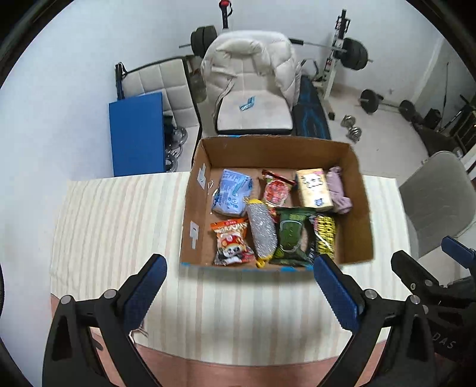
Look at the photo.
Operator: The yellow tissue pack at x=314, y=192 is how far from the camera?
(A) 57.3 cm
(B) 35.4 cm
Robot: B
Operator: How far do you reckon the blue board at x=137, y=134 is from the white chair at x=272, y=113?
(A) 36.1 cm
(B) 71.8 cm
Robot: B
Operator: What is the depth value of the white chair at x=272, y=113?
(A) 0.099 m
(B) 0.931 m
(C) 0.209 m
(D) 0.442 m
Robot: B
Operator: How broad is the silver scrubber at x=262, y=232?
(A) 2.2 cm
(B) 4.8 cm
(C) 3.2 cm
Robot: B
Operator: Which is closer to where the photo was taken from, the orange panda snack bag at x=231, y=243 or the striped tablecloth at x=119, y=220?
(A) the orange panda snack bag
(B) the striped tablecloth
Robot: A
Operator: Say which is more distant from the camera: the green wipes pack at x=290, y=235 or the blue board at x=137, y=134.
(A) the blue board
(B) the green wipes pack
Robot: A
